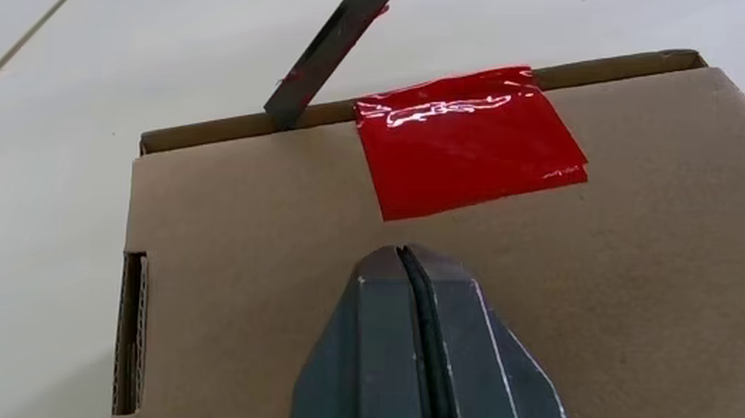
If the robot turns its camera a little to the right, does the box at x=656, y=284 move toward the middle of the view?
yes
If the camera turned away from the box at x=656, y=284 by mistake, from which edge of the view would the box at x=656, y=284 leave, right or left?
right
